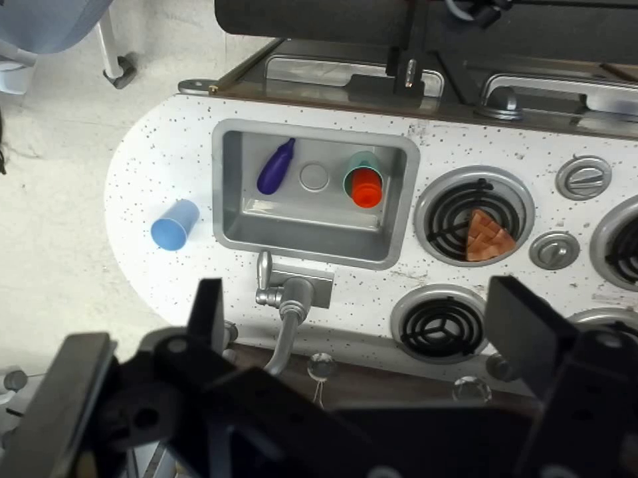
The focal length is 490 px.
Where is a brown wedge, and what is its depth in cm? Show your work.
Position in the image: (487, 237)
Edges: (490, 261), (492, 217)
Span in pixels = √((492 - 490)² + (261 - 217)²) = 44 px
True span ≈ 5.6 cm
Distance = focal length · true span / span in pixels = 490 · 5.6 / 44 = 62.4 cm
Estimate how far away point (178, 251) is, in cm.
72.4
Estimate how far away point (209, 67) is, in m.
1.249
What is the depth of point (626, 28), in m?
0.532
